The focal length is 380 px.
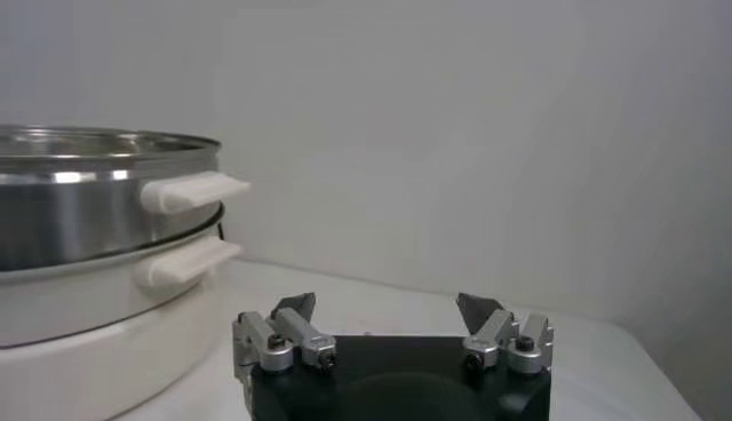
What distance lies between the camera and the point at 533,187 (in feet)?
1.68

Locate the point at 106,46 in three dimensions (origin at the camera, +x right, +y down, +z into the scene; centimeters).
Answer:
(-46.4, -29.2, 65.3)

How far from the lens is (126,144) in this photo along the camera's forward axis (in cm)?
47.5

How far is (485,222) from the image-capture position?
0.54 metres

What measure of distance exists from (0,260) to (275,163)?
1.309 ft

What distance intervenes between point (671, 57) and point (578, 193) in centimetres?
18.7

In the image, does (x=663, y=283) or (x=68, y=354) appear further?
(x=663, y=283)

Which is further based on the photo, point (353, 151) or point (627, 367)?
point (353, 151)

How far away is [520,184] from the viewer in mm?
517

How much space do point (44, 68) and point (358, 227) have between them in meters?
0.67

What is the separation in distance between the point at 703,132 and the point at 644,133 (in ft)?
0.20

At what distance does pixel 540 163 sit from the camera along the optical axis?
50.4cm

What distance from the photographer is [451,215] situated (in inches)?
21.71

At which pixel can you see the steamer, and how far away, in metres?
(81, 205), 0.250 metres

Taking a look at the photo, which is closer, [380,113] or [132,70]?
[380,113]

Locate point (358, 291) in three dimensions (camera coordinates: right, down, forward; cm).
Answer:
(-1.8, 12.0, 57.2)

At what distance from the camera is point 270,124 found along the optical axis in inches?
23.60

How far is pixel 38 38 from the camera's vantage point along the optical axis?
2.260ft
